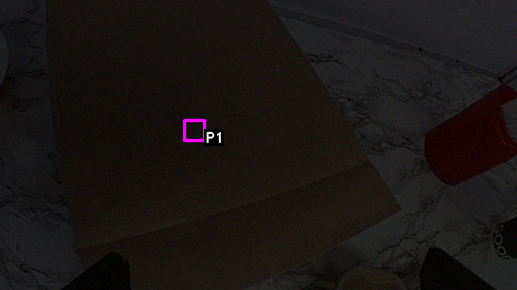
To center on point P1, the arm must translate left.
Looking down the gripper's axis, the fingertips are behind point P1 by 16 centimeters.
